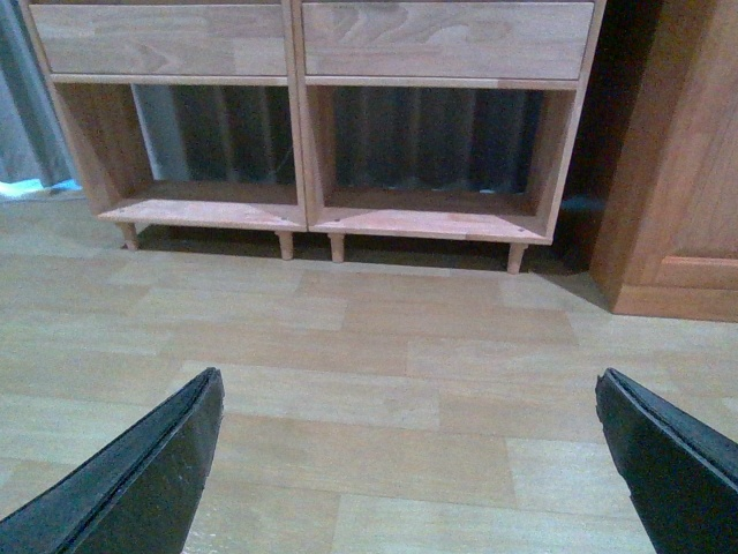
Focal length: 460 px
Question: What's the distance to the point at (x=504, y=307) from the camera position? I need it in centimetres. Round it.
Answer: 105cm

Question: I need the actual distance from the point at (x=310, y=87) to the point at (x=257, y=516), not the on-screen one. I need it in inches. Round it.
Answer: 33in

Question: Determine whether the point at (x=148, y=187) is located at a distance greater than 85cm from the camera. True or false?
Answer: true

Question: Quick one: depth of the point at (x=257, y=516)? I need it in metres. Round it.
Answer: 0.63m

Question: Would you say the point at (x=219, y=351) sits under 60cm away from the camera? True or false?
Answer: false

